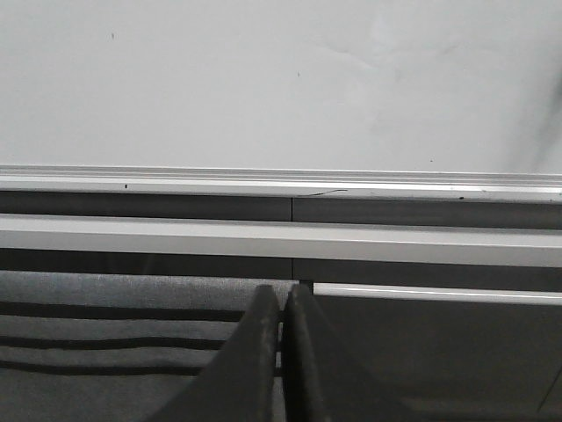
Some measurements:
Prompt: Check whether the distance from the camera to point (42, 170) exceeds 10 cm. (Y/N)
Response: Y

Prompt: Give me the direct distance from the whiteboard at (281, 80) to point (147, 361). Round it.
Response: About 27 cm

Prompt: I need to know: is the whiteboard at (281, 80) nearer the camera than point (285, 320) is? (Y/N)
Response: N

